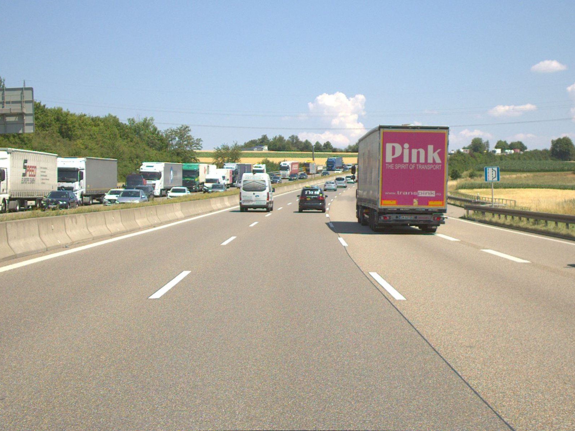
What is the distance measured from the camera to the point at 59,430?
7875mm

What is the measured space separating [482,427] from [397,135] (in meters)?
36.0

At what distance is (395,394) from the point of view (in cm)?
947

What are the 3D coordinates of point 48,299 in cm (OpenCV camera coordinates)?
(-333, 117, 1719)

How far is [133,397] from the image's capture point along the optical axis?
9121 millimetres

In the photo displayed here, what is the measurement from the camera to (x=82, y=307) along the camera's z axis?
16000 millimetres

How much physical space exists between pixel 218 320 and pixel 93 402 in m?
5.76

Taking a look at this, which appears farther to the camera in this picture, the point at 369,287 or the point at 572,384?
the point at 369,287

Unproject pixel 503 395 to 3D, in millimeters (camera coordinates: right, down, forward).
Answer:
(1678, 1390, 9572)

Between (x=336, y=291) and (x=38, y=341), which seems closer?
(x=38, y=341)

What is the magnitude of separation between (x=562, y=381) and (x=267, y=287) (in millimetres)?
9835

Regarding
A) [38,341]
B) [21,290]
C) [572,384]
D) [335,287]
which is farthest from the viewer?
[335,287]

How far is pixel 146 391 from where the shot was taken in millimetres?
9560

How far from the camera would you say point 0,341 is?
12.5 meters

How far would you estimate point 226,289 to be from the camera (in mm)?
19306

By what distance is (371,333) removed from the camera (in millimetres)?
13585

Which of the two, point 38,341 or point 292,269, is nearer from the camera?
point 38,341

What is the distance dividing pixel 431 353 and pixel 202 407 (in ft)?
12.2

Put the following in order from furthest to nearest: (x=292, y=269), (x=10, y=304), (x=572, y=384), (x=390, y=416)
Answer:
1. (x=292, y=269)
2. (x=10, y=304)
3. (x=572, y=384)
4. (x=390, y=416)

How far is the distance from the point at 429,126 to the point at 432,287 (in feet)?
79.3

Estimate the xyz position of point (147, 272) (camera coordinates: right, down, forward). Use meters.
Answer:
(-2.61, 1.07, 23.05)

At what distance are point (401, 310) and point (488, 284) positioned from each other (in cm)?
527

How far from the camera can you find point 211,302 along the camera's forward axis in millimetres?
17037
